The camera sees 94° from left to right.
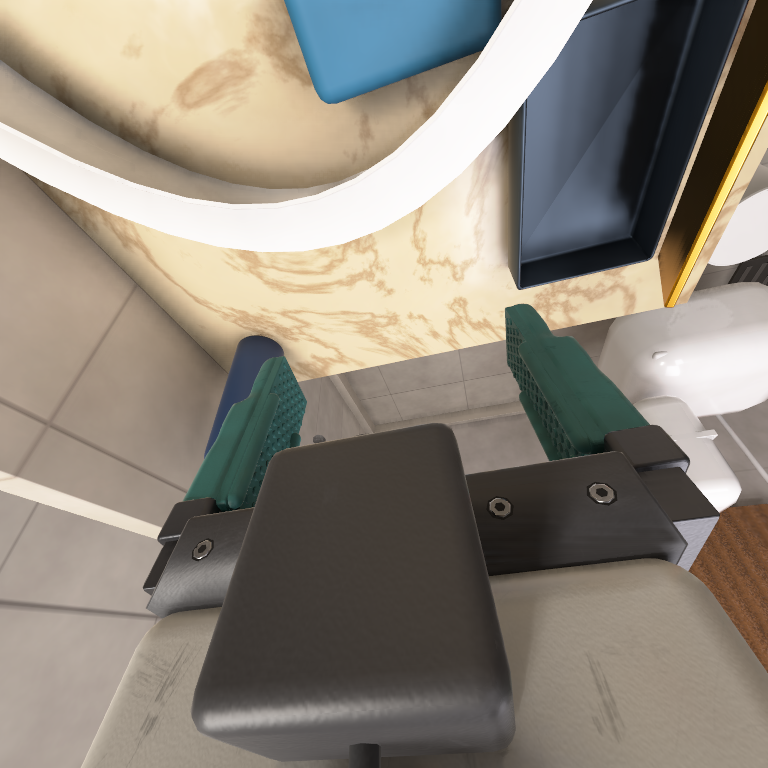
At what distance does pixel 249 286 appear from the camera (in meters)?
0.442

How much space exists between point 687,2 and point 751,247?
131.2cm

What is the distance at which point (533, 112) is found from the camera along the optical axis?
0.999ft

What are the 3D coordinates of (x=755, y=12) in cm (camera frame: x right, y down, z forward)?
(23.0, -23.0, 21.9)

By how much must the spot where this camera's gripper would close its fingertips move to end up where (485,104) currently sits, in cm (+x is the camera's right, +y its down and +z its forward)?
(6.0, -16.9, 6.9)

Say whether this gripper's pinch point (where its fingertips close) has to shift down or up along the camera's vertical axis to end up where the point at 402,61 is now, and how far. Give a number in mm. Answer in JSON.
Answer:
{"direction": "up", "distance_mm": 201}

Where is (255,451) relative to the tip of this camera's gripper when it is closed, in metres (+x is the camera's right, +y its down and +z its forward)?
(-0.047, 0.033, -0.045)

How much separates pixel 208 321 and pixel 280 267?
144 millimetres

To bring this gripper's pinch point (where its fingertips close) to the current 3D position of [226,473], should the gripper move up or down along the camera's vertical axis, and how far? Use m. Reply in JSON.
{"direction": "down", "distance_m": 0.038}

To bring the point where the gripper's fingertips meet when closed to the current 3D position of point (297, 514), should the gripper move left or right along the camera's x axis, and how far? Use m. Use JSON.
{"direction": "left", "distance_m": 0.018}

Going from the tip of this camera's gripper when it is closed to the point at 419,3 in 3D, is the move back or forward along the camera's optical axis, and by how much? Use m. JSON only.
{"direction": "forward", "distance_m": 0.055}

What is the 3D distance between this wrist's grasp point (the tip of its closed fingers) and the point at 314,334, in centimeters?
37.4

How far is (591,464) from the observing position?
6.8cm

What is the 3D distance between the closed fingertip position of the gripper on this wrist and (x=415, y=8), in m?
0.224

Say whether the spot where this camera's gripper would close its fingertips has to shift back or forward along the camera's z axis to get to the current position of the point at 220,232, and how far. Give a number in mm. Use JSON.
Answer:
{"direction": "forward", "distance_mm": 136}

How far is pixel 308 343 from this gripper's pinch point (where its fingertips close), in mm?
390

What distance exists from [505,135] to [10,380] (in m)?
0.475

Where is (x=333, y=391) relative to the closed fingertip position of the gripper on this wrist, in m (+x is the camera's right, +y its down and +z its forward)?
(-0.282, 0.052, 1.772)

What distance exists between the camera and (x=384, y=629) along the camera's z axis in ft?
0.115

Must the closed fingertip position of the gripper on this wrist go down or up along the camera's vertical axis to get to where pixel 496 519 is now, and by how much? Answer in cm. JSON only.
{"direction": "down", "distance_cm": 3.6}
